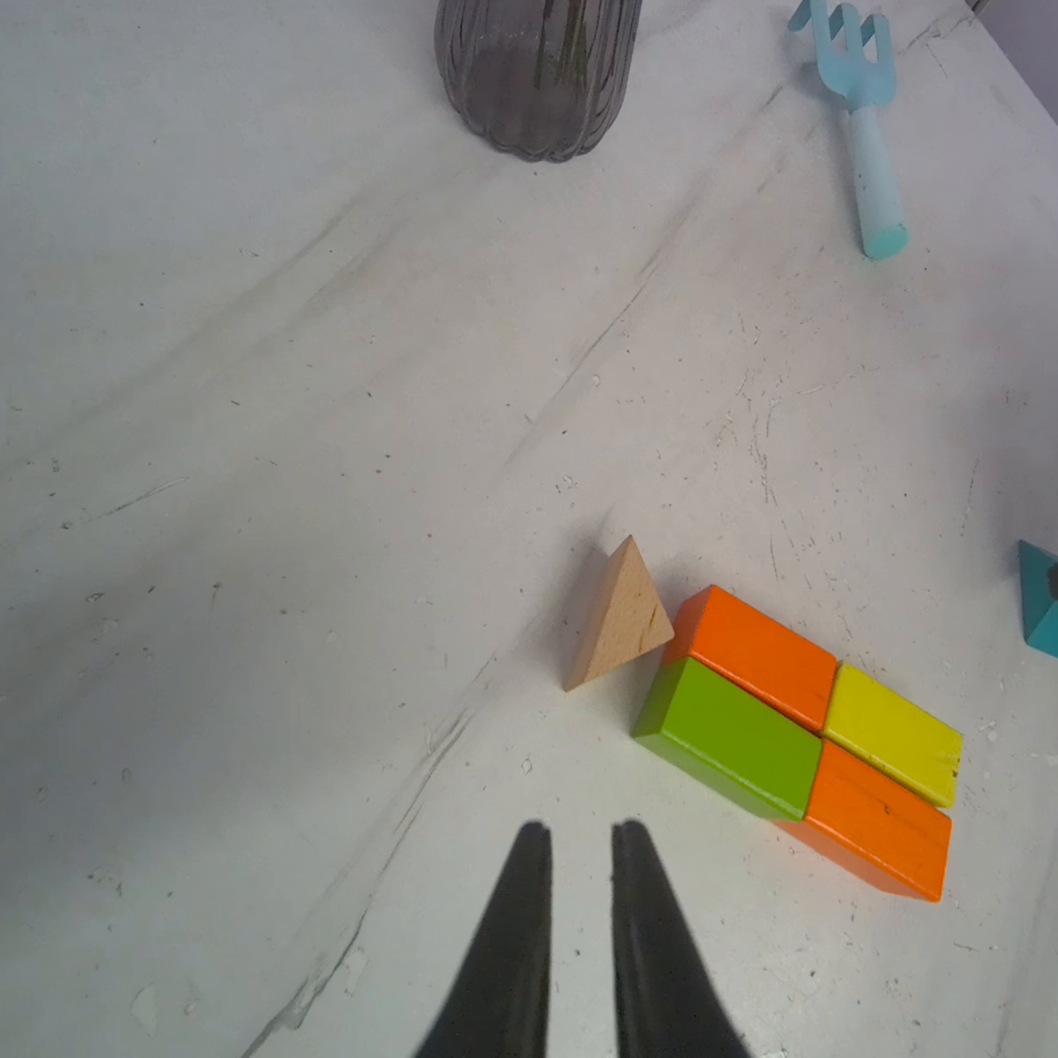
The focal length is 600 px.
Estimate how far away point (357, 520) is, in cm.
23.5
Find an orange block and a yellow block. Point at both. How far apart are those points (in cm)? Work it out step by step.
Orange block: at (725, 633), depth ≈ 23.2 cm
Yellow block: at (874, 722), depth ≈ 23.7 cm
Difference across the image ≈ 6.9 cm
Depth difference = 23.7 − 23.2 = 0.5 cm
Total distance = √(difference across the image² + depth difference²) = √(6.9² + 0.5²) = 6.9 cm
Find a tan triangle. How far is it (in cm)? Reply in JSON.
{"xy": [631, 625], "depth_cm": 22.2}
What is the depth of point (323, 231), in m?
0.275
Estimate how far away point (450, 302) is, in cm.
28.2
